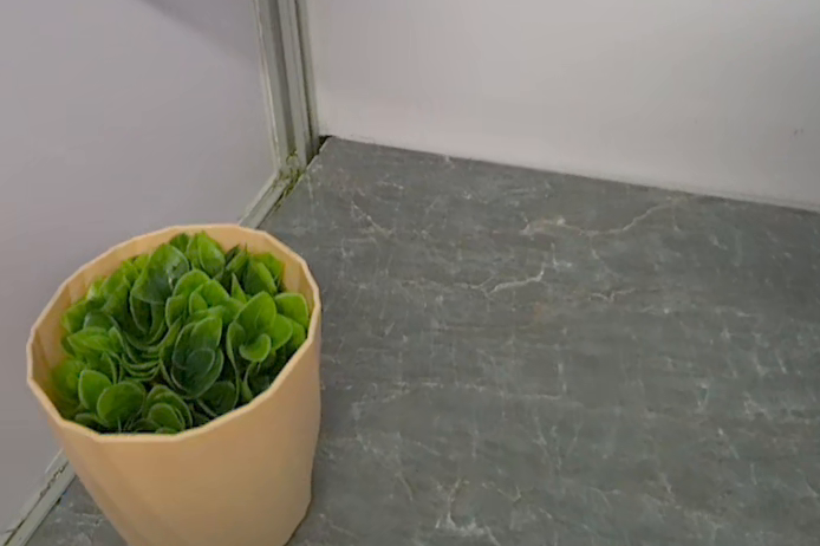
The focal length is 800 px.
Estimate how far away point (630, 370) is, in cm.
47.9
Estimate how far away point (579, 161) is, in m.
0.657
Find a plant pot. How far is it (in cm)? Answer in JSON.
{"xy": [202, 494], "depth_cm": 34.6}
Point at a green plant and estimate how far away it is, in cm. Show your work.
Pixel: (187, 327)
Endpoints: (54, 393), (282, 287)
Apparent size = √((282 − 54)² + (393 − 287)²) = 251 px
Physical size ≈ 11.7 cm
Depth = focal length × physical size ÷ apparent size = 800 × 11.7 ÷ 251 = 37.3 cm
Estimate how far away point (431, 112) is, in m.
0.694
